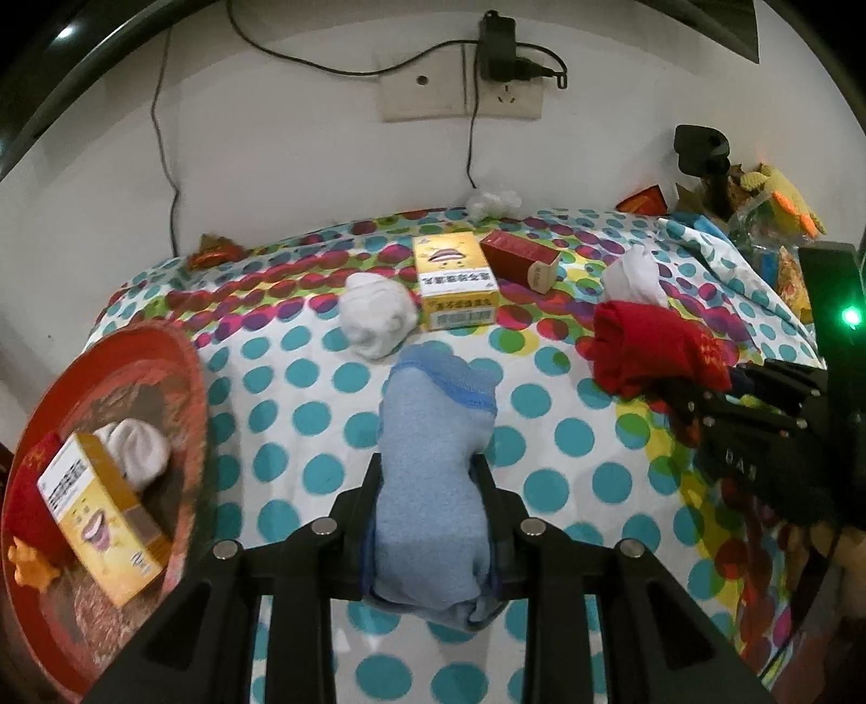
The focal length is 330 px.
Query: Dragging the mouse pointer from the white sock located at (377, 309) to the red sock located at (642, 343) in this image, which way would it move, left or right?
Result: right
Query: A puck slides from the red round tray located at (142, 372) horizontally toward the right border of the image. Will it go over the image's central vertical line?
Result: yes
